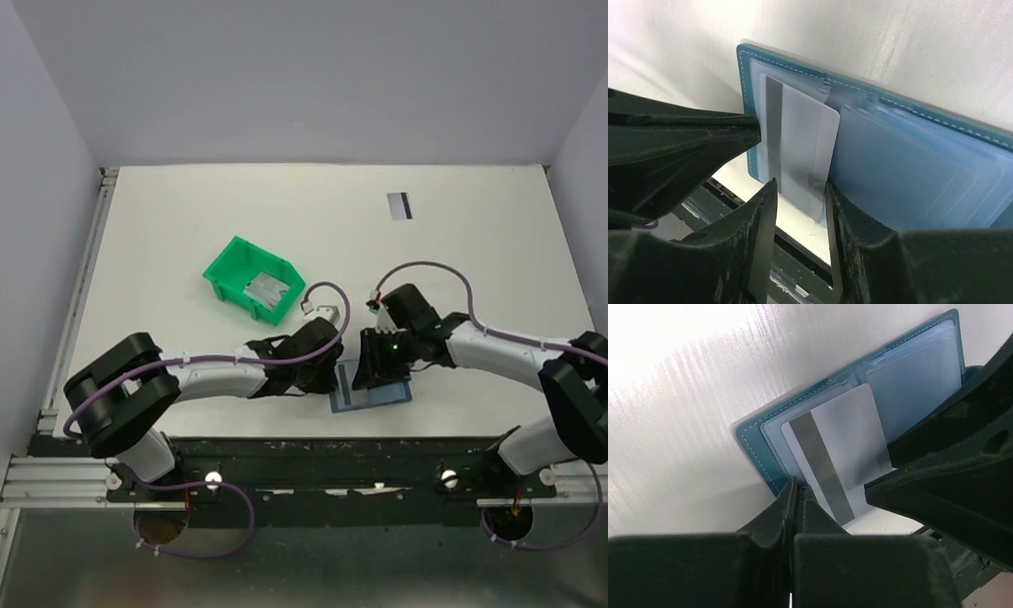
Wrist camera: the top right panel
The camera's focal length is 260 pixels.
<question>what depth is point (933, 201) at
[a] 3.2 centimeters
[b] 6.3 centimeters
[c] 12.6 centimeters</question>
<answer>[c] 12.6 centimeters</answer>
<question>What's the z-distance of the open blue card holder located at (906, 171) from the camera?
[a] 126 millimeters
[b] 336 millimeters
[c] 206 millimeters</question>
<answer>[a] 126 millimeters</answer>
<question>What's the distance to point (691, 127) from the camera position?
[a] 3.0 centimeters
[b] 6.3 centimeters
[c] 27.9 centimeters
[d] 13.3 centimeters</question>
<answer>[d] 13.3 centimeters</answer>
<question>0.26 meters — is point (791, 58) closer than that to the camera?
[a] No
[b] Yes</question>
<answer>[b] Yes</answer>
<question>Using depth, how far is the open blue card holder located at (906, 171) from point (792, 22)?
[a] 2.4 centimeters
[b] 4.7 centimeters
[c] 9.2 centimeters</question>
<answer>[c] 9.2 centimeters</answer>
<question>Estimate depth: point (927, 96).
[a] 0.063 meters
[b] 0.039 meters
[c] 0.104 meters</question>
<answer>[c] 0.104 meters</answer>
